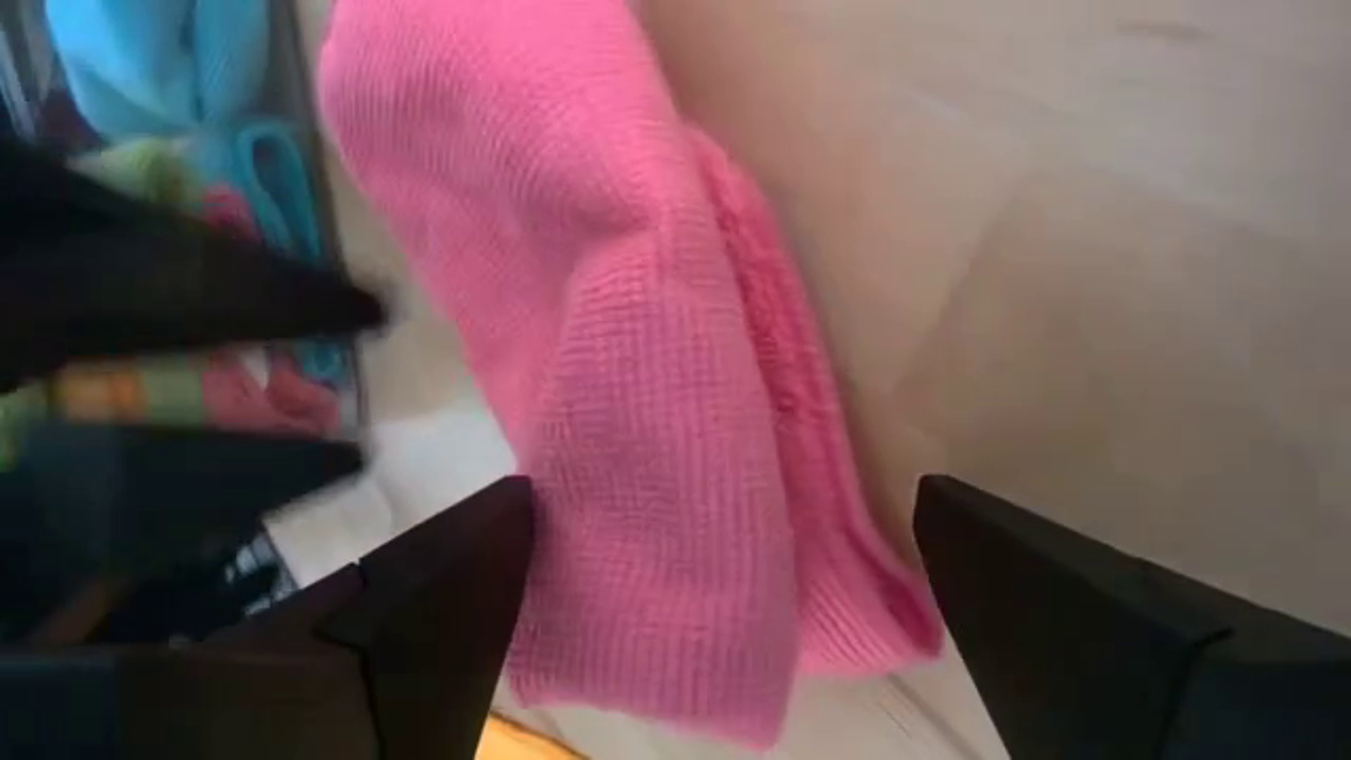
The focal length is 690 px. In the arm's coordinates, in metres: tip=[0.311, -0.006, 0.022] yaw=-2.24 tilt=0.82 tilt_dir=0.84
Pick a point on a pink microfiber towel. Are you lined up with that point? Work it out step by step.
Pink microfiber towel: pixel (634, 362)
Going straight down, the gripper lands at: (736, 501)
Error right in the picture ≈ -0.007 m
Error up in the picture ≈ 0.024 m
Picture right, in the arm's axes = (cos(yaw), sin(yaw)) = (cos(-2.24), sin(-2.24)) = (-0.620, -0.784)
Picture up, in the arm's axes = (-sin(yaw), cos(yaw)) = (0.784, -0.620)
Move = error right · picture right + error up · picture up = -0.007 · (-0.620, -0.784) + 0.024 · (0.784, -0.620) = (0.023, -0.009) m
Target = tip + move = (0.311, -0.006) + (0.023, -0.009) = (0.334, -0.015) m
Distance to move = √(0.023² + (-0.009)²) = 0.025 m
Lined up (within 0.02 m)? 0.025 ≥ 0.02, so no
